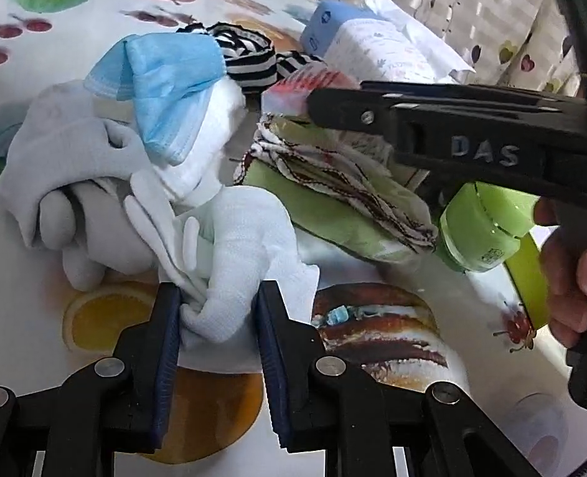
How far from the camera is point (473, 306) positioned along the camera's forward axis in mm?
235

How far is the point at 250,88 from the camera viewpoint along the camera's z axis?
0.227m

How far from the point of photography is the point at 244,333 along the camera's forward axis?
0.372ft

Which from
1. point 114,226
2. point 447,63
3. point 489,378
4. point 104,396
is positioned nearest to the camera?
point 104,396

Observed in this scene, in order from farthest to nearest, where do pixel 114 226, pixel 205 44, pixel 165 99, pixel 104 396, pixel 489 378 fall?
pixel 489 378 → pixel 205 44 → pixel 165 99 → pixel 114 226 → pixel 104 396

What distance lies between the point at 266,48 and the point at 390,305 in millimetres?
174

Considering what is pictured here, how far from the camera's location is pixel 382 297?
202mm

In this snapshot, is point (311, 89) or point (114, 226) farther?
point (311, 89)

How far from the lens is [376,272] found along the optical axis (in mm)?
212

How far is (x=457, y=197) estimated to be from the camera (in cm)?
25.1

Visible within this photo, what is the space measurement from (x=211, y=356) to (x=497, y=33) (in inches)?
41.67

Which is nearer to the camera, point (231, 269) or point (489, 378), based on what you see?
point (231, 269)

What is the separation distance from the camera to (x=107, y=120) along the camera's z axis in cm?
12.4

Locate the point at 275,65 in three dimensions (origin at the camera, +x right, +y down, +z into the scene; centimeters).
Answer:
(-0.9, -11.1, 23.0)

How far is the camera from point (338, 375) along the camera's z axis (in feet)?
0.262

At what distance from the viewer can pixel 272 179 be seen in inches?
7.27

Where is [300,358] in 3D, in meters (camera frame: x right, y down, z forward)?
(0.003, 0.028, 0.087)

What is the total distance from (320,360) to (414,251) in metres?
0.126

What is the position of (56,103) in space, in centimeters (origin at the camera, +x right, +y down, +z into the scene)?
(-8.8, -5.0, 11.7)

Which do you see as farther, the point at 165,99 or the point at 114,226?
the point at 165,99

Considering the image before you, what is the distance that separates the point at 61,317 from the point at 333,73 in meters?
0.164

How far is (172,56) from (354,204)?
10.9cm

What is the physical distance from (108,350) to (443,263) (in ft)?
0.680
